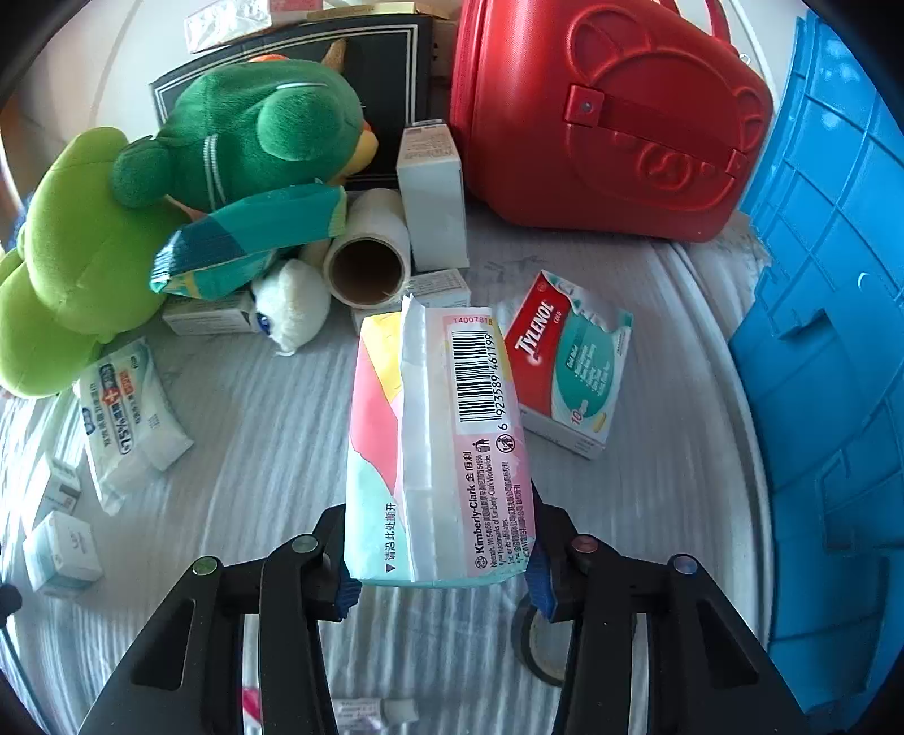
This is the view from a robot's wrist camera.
Of the two, the black tape roll located at (530, 636) and the pastel pink-and-mint tissue packet located at (435, 447), which is closest to the camera?
=> The pastel pink-and-mint tissue packet.
Check whether the width of the pastel pink-and-mint tissue packet located at (435, 447) is under 0.06 meters. Yes or no?
=> Yes.
Please give distance of the black tape roll located at (530, 636) from the red-and-teal Tylenol box located at (571, 362).
=> 0.136 meters.
